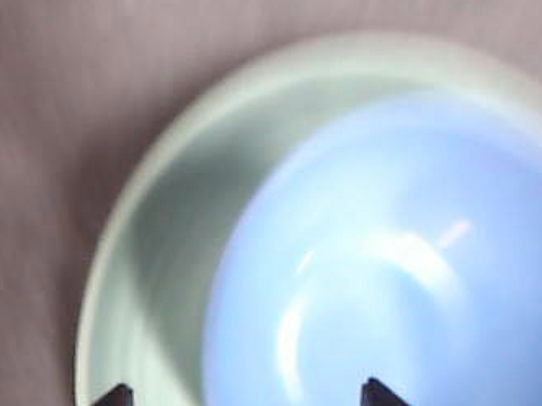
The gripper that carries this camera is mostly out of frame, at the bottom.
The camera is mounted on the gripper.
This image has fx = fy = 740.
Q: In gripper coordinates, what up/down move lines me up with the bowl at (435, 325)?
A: Down 2.0 inches.
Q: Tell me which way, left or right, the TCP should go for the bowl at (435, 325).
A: Right.
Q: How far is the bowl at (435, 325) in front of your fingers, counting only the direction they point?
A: 4.8 inches.
